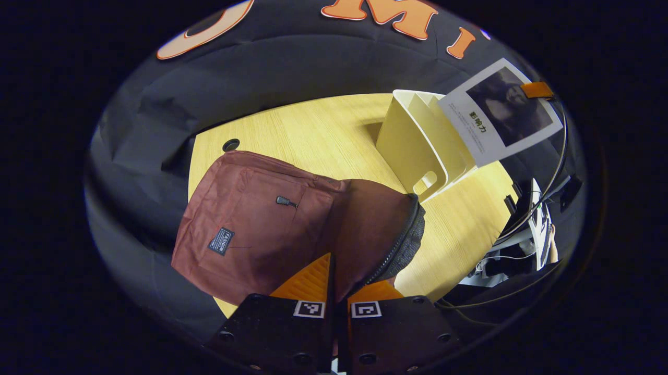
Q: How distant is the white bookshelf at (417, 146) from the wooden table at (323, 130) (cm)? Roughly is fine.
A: approx 28 cm
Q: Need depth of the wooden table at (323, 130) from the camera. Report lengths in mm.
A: The wooden table at (323, 130) sits about 465 mm away.
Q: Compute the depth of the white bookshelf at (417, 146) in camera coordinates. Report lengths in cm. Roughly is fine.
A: It's about 30 cm away.
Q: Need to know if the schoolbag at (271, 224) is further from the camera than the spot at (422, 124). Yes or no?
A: no
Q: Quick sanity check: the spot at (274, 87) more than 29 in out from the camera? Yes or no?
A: no
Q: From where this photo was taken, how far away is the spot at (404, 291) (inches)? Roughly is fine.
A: That's 11 in.
